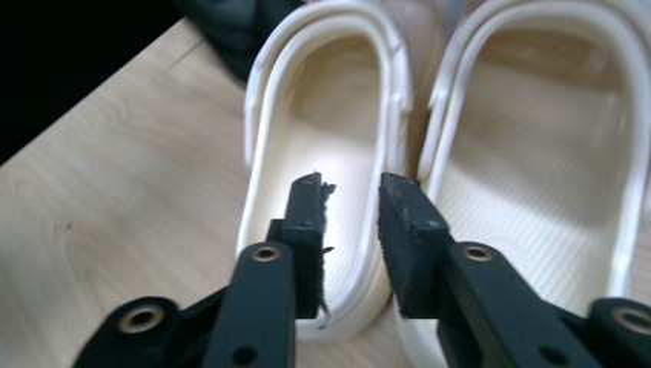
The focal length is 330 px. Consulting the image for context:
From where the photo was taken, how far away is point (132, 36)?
439 mm

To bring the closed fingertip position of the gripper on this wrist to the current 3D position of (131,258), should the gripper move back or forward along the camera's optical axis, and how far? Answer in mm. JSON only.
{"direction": "forward", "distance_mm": 141}

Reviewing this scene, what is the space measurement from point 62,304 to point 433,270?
28.8 cm

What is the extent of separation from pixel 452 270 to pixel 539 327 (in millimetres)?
19

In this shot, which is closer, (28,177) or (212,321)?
(212,321)

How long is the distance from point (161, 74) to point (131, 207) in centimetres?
17.6

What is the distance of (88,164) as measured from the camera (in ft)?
1.07

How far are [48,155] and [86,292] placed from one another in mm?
191

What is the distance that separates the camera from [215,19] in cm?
31.7

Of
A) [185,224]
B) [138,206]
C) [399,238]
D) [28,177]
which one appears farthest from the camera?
[28,177]

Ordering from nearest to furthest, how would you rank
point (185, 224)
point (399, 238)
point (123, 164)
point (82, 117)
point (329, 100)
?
point (399, 238), point (329, 100), point (185, 224), point (123, 164), point (82, 117)

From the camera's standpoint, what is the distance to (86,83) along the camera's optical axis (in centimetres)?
41.4

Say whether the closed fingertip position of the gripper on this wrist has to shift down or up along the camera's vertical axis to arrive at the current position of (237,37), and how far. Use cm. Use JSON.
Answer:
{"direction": "up", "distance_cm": 15.4}

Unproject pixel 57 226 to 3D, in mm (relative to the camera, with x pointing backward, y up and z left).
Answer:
(-292, -37, 235)

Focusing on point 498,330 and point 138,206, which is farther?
point 138,206

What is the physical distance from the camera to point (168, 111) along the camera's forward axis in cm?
34.0

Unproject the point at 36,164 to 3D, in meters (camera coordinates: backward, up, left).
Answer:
(-0.348, 0.021, 0.303)

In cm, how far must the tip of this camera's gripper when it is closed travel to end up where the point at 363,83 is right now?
12.2

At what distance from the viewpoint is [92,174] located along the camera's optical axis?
317 millimetres

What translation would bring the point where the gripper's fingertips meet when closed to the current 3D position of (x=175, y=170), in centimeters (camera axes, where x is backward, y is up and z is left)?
(-17.8, 2.0, 13.9)

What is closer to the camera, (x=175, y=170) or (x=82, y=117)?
(x=175, y=170)

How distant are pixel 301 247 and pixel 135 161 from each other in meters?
0.29

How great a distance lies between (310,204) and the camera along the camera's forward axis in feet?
0.29

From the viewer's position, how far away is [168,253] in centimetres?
24.7

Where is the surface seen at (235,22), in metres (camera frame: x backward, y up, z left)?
(-0.318, 0.156, 0.084)

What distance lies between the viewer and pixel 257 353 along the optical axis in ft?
0.16

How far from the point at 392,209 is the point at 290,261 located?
3.2 cm
